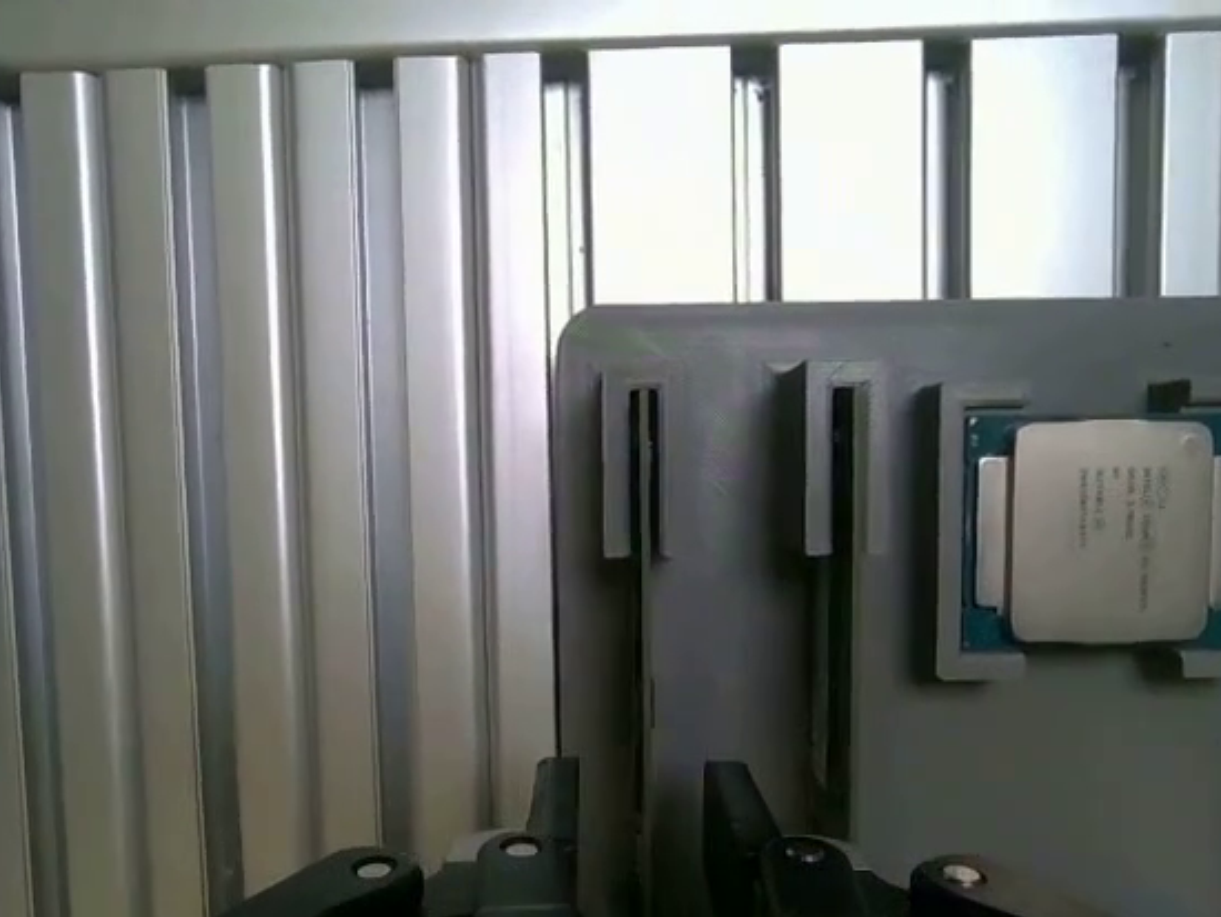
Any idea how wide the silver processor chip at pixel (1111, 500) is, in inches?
about 1.5 in
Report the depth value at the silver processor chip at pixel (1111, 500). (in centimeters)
about 16.3 cm
